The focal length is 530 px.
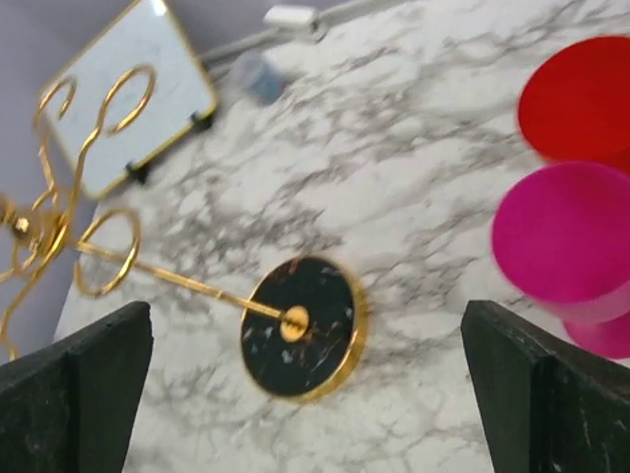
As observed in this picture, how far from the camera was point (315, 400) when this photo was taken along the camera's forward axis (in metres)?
0.52

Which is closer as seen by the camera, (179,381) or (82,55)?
(179,381)

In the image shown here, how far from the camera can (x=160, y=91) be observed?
2.665 feet

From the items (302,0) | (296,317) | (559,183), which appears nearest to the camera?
(559,183)

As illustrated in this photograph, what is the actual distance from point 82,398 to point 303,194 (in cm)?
54.4

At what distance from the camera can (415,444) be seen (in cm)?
44.8

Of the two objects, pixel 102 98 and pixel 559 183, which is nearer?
pixel 559 183

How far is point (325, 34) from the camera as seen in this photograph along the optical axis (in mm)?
732

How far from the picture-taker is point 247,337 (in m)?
0.58

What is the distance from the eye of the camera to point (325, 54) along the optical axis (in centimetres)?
71.6

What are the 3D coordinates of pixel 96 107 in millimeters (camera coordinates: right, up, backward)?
(-353, 209, -861)

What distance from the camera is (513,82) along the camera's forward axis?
522mm

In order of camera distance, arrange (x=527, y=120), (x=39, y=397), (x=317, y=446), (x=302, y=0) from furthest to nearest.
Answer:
(x=302, y=0) > (x=317, y=446) > (x=527, y=120) > (x=39, y=397)

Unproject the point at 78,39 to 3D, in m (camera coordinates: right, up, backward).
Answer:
(-0.421, 0.350, -0.946)

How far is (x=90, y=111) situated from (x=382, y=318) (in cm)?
62.7

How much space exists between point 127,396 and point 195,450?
515 millimetres

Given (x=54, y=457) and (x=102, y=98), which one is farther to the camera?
(x=102, y=98)

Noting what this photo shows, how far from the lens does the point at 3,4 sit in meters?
0.88

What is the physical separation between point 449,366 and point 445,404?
0.03 m

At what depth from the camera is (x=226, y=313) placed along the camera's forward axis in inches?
25.41

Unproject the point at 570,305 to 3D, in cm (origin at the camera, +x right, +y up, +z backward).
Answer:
(13.0, -3.5, -26.0)

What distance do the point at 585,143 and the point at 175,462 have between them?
54.0cm

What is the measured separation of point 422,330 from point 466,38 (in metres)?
0.33
